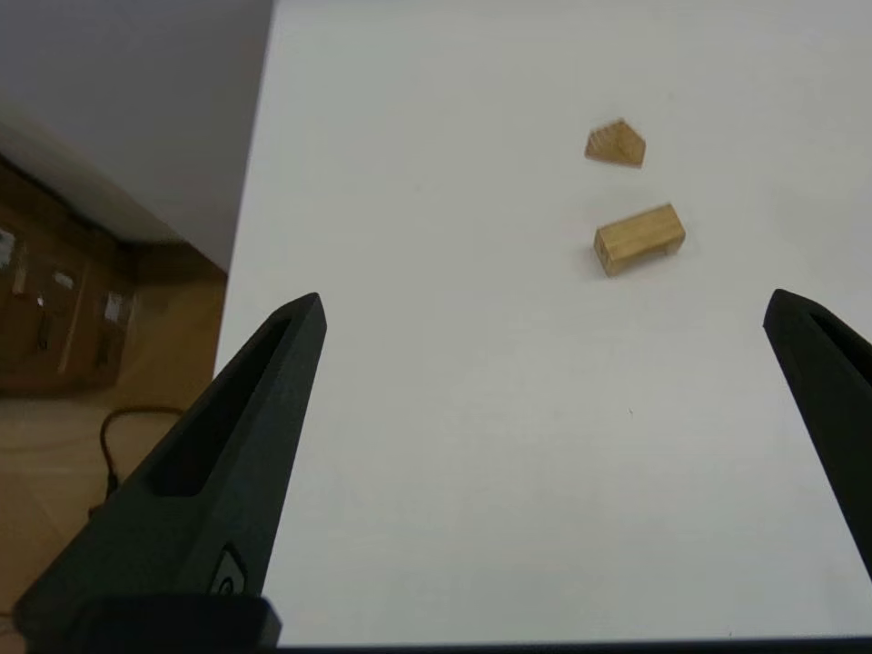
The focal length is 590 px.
Query: To tow the triangular block at [616, 145] toward the nearer side edge of the picture, do you pull it right?
Result: yes
Query: If the image were mistakenly rotated a full 360 degrees, which side of centre would the triangular block at [616, 145] land on, right or left?
Result: right
Query: If a hook dragged the arched block at [639, 240] horizontally until it lined up with the picture's centre, would it move right or left?
Result: left
